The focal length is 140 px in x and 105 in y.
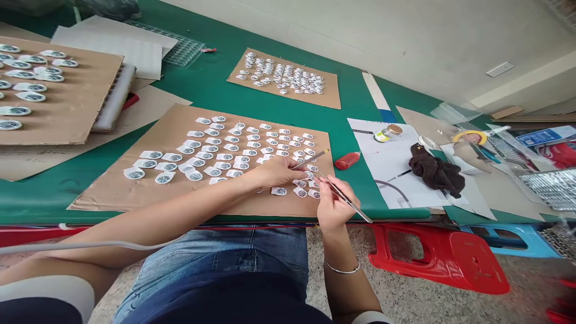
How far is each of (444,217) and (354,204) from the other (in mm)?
455

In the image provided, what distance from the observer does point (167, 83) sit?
14.96 inches

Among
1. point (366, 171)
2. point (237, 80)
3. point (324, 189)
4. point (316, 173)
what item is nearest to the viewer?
point (324, 189)

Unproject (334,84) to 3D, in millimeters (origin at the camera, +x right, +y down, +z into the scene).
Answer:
(183, -449, 626)

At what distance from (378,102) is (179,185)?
0.84 metres

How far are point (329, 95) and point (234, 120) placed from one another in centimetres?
42.0

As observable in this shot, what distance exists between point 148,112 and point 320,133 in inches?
16.67

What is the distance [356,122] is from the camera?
52.1cm

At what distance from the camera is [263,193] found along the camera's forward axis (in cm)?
26.8

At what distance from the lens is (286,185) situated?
0.30 m

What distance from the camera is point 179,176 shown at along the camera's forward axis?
0.25 m

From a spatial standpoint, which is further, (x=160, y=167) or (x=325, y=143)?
(x=325, y=143)

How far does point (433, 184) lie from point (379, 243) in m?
0.88

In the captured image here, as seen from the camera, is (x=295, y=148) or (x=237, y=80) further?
(x=237, y=80)

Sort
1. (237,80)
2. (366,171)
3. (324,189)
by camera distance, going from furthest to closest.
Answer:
(237,80), (366,171), (324,189)

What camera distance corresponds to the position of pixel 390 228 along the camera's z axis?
0.95m

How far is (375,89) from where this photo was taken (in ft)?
2.34

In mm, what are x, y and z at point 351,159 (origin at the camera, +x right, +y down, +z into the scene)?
(149, -3, 361)

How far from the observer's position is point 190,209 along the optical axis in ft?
0.59

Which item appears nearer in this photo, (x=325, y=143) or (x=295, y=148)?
(x=295, y=148)

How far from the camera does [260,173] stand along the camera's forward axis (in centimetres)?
20.8

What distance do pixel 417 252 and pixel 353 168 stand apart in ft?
5.18

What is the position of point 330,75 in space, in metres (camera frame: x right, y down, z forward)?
(0.173, -0.528, 0.657)
